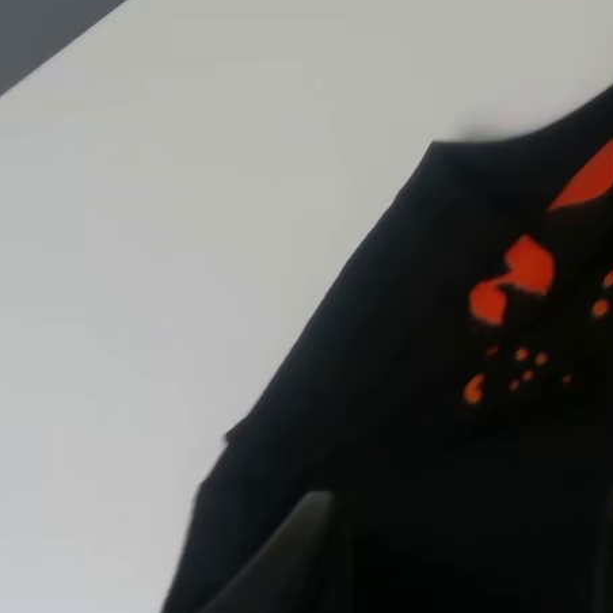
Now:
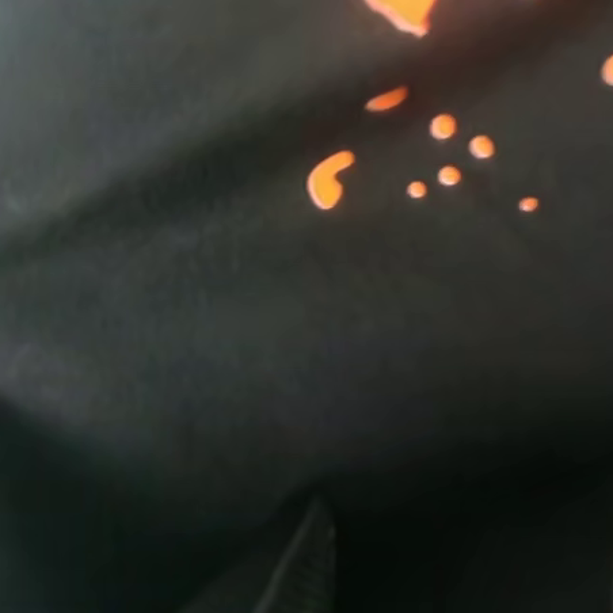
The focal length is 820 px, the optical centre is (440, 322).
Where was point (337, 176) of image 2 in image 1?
[478, 386]
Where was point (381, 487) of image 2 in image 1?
[529, 537]
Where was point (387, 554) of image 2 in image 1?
[539, 572]
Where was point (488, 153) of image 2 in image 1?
[545, 360]
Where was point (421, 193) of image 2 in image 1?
[516, 385]
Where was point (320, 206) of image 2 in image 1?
[472, 402]
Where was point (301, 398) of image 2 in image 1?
[480, 497]
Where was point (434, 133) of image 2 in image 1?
[518, 357]
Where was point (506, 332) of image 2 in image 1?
[574, 446]
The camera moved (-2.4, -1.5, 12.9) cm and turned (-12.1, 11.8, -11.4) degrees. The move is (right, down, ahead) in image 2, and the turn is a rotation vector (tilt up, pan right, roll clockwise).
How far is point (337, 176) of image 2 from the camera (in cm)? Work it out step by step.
Match in image 1: (478, 386)
Lens distortion: small
Without the rotation = (478, 386) rotated by (12.1, -11.8, 11.4) degrees = (312, 202)
Shift in y = 202 - 176 = 26 px
Pixels from centre = 202 - 322 = -120 px
Depth = (focal length * move down - pixels from centre * move ahead) / shift = (820 * (-1.5) - (-120) * 12.9) / 26 = (-1230 - (-1548)) / 26 = 318 / 26 = 12.2 cm
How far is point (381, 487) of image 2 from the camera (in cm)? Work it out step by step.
Match in image 1: (529, 537)
Lens distortion: small
Without the rotation = (529, 537) rotated by (12.1, -11.8, 11.4) degrees = (334, 356)
Shift in y = 356 - 487 = -131 px
Pixels from centre = 356 - 322 = 34 px
Depth = (focal length * move down - pixels from centre * move ahead) / shift = (820 * (-1.5) - 34 * 12.9) / (-131) = (-1230 - 438.6) / (-131) = -1668.6 / (-131) = 12.7 cm
